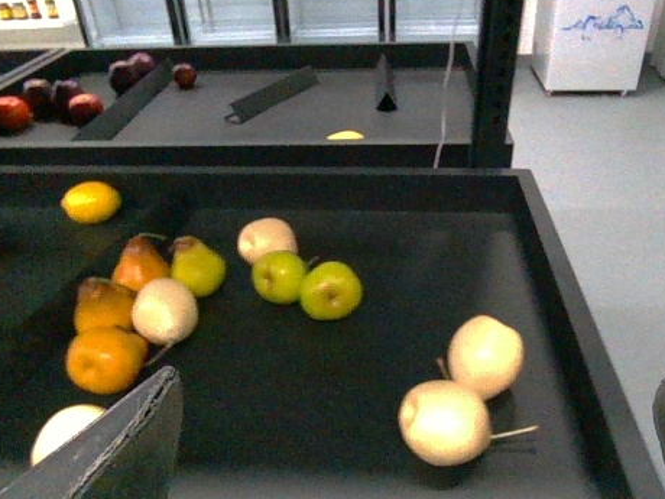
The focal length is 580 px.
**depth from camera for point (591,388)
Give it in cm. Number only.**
54.7

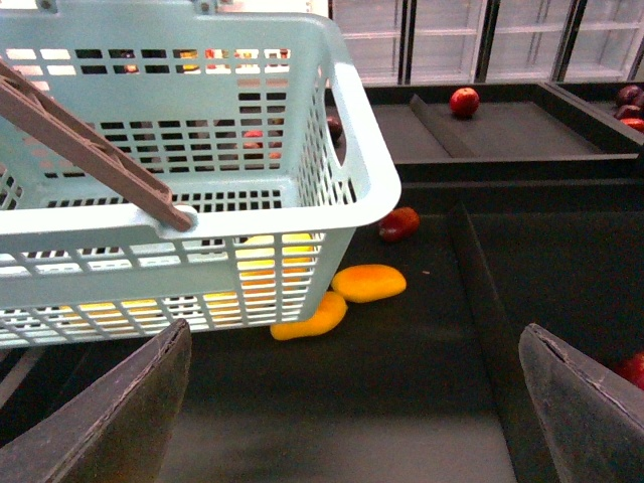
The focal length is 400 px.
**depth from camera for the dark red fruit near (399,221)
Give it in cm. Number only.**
78.0

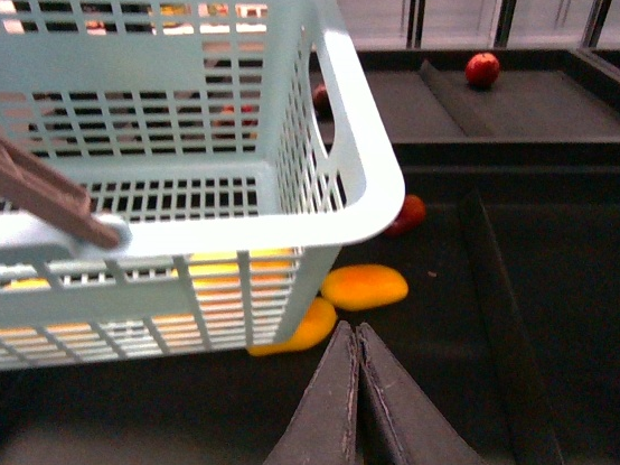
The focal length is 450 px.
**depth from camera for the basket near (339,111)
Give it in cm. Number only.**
24.5

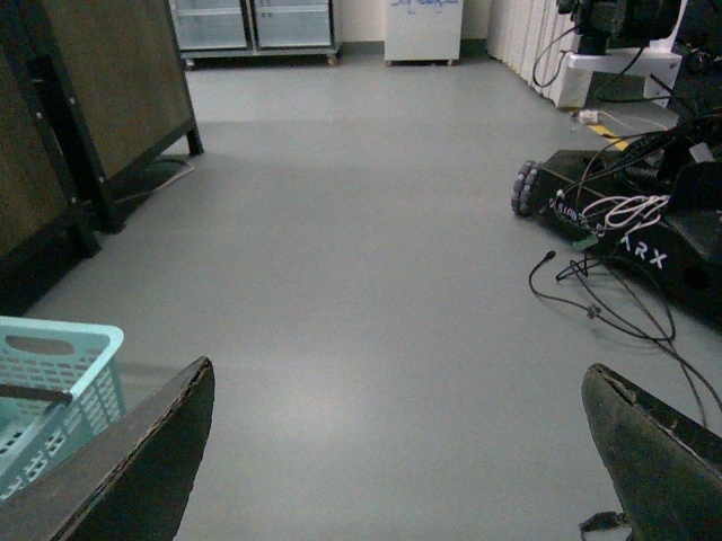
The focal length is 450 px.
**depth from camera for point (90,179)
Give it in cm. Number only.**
115.5

